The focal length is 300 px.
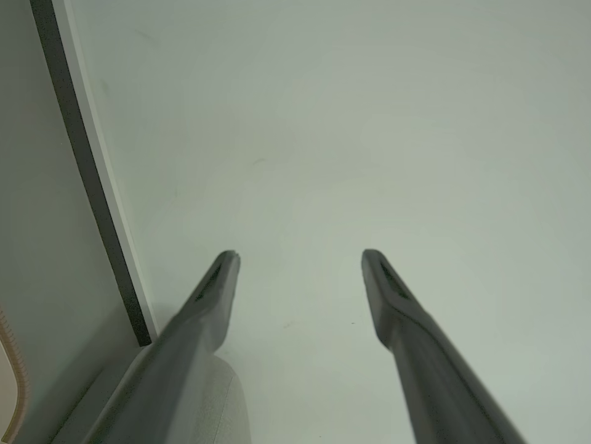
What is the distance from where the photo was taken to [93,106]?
0.548 meters

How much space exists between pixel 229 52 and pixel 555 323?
920 mm

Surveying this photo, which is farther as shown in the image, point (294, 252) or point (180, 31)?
point (294, 252)

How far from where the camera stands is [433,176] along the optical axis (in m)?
0.569

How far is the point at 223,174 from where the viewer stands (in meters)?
0.594

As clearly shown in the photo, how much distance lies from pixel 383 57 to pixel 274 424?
109.0cm

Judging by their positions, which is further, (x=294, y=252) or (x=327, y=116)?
(x=294, y=252)

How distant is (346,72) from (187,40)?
26.5 centimetres

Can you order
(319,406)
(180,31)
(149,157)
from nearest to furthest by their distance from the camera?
(180,31), (149,157), (319,406)

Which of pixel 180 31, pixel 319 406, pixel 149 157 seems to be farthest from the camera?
pixel 319 406

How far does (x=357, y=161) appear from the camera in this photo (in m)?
0.565

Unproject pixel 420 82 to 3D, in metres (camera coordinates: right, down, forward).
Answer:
(0.205, -0.228, 0.500)

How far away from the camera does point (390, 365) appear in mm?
808

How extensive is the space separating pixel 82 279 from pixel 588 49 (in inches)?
39.86

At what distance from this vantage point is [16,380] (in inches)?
13.11

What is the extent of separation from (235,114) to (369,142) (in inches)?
9.62

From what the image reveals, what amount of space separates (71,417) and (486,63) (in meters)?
0.977

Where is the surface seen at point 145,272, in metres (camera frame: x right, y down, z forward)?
(-0.367, 0.123, 0.722)

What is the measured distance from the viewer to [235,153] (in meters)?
0.574

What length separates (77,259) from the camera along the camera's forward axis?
611 millimetres

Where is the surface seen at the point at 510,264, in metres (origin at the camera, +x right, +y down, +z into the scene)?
(0.463, 0.092, 0.639)

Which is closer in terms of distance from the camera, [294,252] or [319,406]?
[294,252]

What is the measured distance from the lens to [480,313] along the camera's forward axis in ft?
2.305
